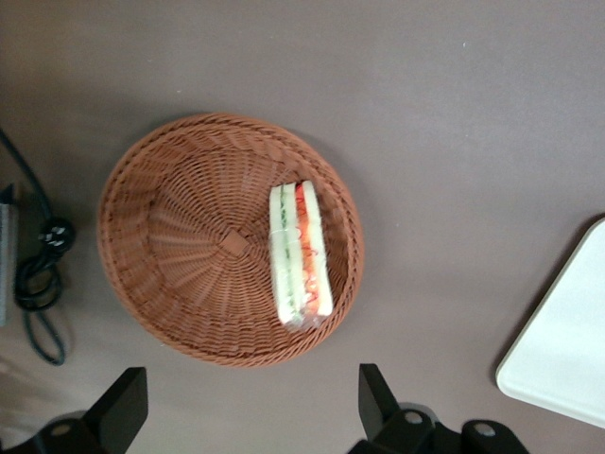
Find the true width of the reddish-brown woven basket. Give it in centimetres.

28.6 centimeters.

Range to the reddish-brown woven basket? Give it in centimetres.

41.9 centimeters.

